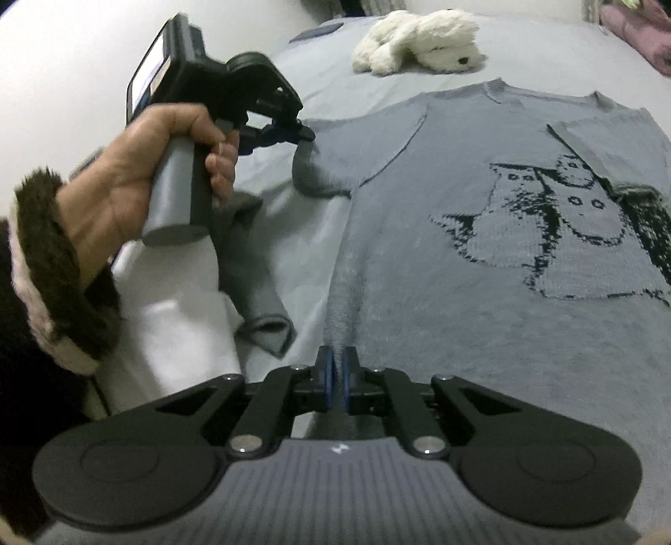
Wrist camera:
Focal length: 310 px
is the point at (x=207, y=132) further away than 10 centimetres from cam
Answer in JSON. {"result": true}
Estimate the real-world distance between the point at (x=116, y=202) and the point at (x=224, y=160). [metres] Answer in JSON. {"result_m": 0.077}
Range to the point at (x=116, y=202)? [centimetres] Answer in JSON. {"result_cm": 14.5}
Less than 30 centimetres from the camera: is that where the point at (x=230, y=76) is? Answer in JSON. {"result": true}
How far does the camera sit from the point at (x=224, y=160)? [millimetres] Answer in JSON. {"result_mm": 187}
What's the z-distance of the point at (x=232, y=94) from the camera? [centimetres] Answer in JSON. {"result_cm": 19.8}
